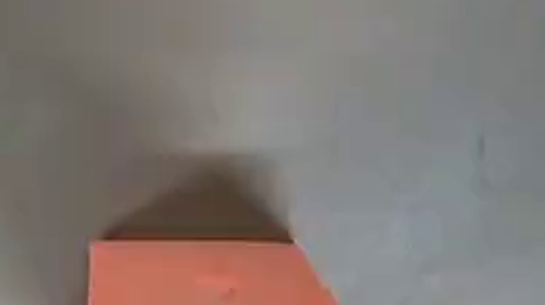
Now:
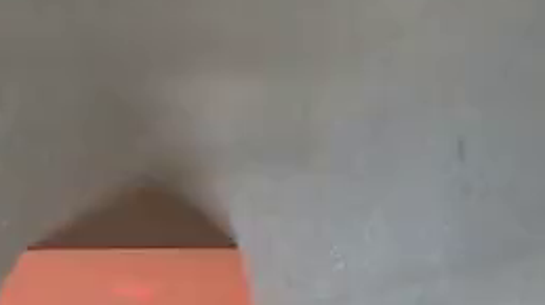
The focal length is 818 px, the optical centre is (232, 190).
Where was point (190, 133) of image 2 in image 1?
[240, 130]
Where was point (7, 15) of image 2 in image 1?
[70, 21]
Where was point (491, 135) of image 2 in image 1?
[518, 130]
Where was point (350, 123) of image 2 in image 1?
[388, 119]
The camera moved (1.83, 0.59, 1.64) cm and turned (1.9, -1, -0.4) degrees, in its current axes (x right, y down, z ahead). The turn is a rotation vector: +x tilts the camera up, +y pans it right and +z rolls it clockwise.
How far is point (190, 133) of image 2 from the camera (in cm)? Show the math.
Match in image 1: (240, 130)
Lens distortion: small
Corrected for the turn = (240, 130) rotated by (-1.9, 1, 0.4) degrees = (255, 157)
Parallax in x = 255 − 190 = 65 px
Pixels from centre = 255 − 232 = 23 px
Depth = (focal length × move right − pixels from centre × move ahead) ÷ parallax = (818 × 1.83 − 23 × 1.64) ÷ 65 = (1496.94 − 37.72) ÷ 65 = 1459.22 ÷ 65 = 22.4 cm
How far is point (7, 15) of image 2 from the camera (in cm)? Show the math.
Match in image 1: (70, 21)
Lens distortion: small
Corrected for the turn = (70, 21) rotated by (-1.9, 1, 0.4) degrees = (87, 49)
Parallax in x = 87 − 7 = 80 px
Pixels from centre = 87 − 232 = -145 px
Depth = (focal length × move right − pixels from centre × move ahead) ÷ parallax = (818 × 1.83 − (-145) × 1.64) ÷ 80 = (1496.94 − (-237.8)) ÷ 80 = 1734.74 ÷ 80 = 21.7 cm
